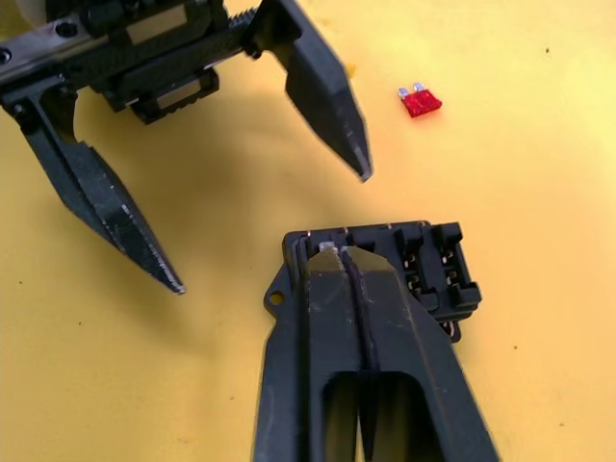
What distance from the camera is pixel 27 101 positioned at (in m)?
0.115

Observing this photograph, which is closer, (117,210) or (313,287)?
(313,287)

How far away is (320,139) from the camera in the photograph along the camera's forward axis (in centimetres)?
15.9

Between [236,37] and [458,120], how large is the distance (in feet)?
0.402

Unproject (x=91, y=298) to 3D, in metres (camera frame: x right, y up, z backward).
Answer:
(-0.078, -0.025, -0.135)

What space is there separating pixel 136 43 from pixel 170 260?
0.254 feet

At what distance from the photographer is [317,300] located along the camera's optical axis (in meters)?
0.068

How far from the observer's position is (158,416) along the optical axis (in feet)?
0.411

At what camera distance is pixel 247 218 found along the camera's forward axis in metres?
0.158

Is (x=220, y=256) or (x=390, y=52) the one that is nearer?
(x=220, y=256)

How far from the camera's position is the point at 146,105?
152mm

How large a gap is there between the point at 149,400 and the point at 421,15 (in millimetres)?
249

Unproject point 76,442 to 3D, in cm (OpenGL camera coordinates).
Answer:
(-7.4, -6.8, -11.9)

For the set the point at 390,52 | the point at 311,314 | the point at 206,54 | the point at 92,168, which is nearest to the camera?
the point at 311,314

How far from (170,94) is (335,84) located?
6.9cm

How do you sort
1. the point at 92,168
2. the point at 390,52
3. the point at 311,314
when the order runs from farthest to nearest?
the point at 390,52
the point at 92,168
the point at 311,314

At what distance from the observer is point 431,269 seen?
0.462 ft

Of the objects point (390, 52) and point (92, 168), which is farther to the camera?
point (390, 52)

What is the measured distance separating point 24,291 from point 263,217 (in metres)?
0.090

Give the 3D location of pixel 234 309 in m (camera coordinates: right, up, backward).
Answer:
(-0.028, -0.030, -0.143)

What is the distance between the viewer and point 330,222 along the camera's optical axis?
165 millimetres

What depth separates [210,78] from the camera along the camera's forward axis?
161mm

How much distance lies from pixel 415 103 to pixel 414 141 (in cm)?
2.3
